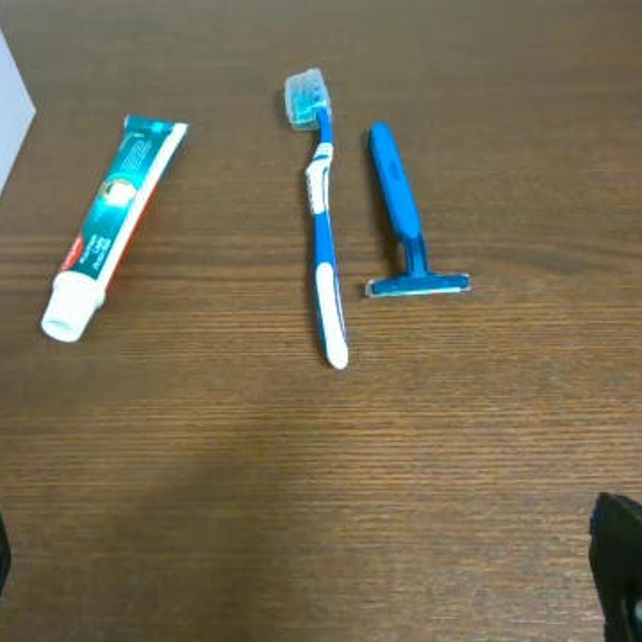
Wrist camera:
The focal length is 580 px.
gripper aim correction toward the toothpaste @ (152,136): left by 7.2 centimeters, then up by 3.2 centimeters
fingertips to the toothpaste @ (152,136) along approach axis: 25.0 centimeters
